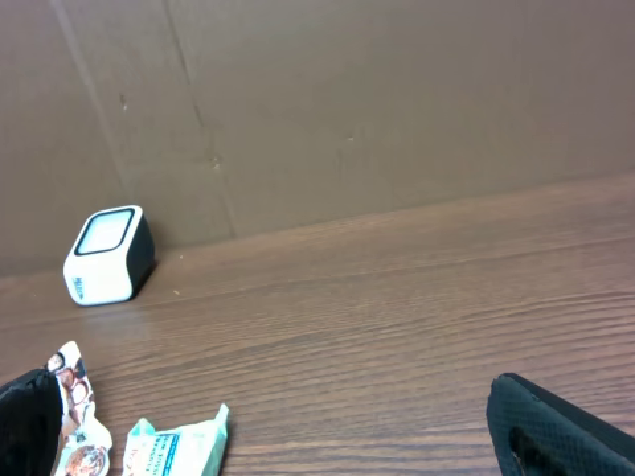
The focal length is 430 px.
**Question:** Figure out whether the surface at [91, 411] or the surface at [299, 294] is nearer the camera. Answer in JSON.
**Answer:** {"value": "surface at [91, 411]"}

**Question:** The surface at [278, 287] is how far from the camera? Answer in centimetres. Answer in JSON.
**Answer:** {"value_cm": 49.6}

**Question:** Compared with the surface at [99, 325], is the surface at [185, 247] closer to the camera? Answer in JSON.
**Answer:** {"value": false}

**Question:** Depth of the surface at [344, 160] from the viewer? Answer in centimetres. Answer in JSON.
**Answer:** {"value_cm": 59.5}

**Question:** Length of the straight line joining the surface at [185, 247] and the surface at [344, 160]? Answer in centimetres. Answer in JSON.
**Answer:** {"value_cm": 27.7}

**Question:** How far is the surface at [405, 61] from where the picture was taken? Answer in centimetres. Answer in JSON.
**Answer:** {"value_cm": 53.7}

